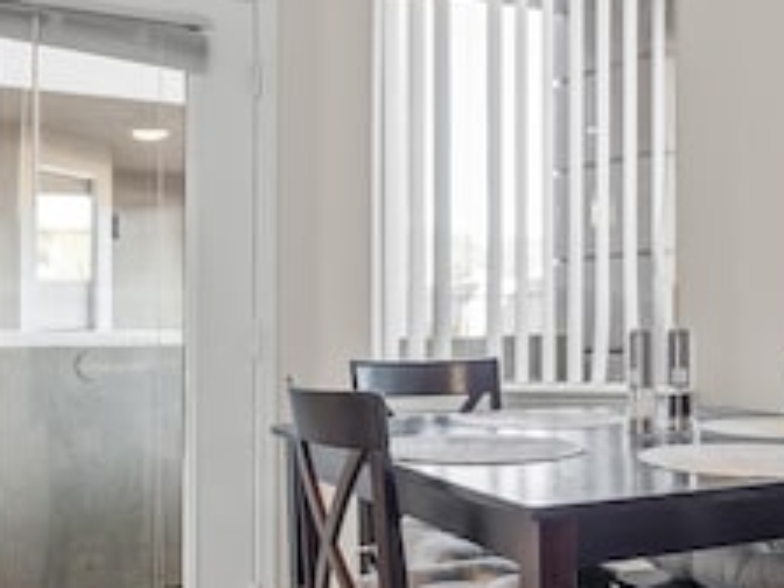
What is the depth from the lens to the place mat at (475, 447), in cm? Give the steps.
Edges: (390, 449), (583, 450)
Actual span parallel to the image plane ≈ 32.9 cm
Apparent span = √((583 - 390)² + (450 - 449)²) = 193 px
Focal length ≈ 1160 px
Depth = focal length · actual span / apparent span = 1160 · 32.9 / 193 = 197.7 cm
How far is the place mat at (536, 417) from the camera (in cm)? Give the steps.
Edges: (453, 423), (625, 416)
Actual span parallel to the image plane ≈ 35.4 cm
Apparent span = √((625 - 453)² + (423 - 416)²) = 172 px
Depth = focal length · actual span / apparent span = 1160 · 35.4 / 172 = 238.7 cm
